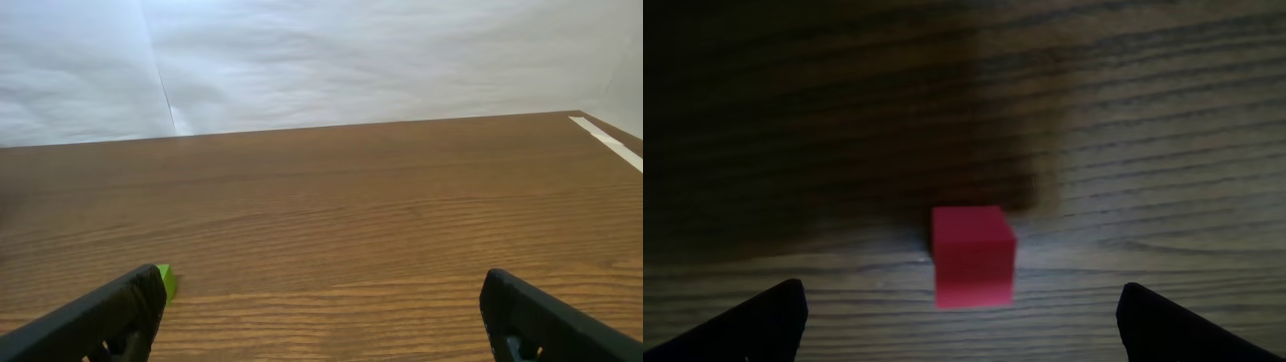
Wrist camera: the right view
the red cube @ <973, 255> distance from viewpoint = 4 inches
